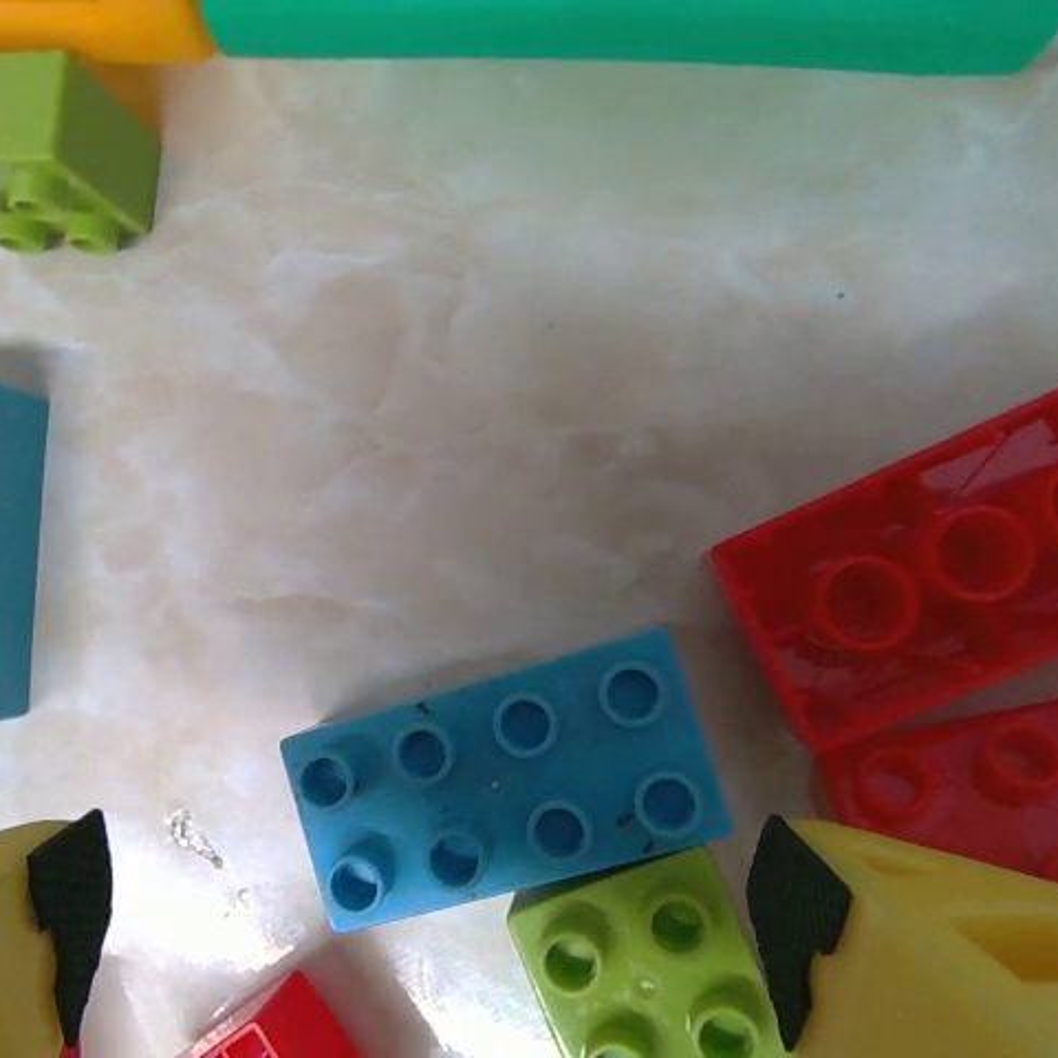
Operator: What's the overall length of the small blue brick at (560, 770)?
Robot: approximately 63 millimetres
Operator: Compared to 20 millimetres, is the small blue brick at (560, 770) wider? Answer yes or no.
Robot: yes
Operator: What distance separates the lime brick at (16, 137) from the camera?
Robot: approximately 143 millimetres
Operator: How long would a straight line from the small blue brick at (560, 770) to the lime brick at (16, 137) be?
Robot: approximately 135 millimetres
